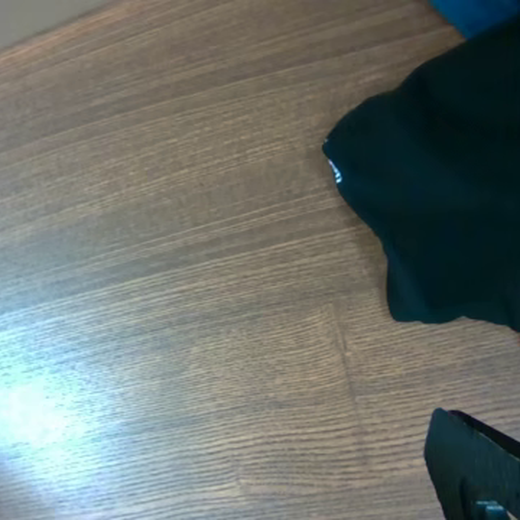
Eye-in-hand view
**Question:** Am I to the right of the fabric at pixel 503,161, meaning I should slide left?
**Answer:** No

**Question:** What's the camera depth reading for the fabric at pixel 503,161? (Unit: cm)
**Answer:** 26

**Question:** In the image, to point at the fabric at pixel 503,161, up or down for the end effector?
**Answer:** up

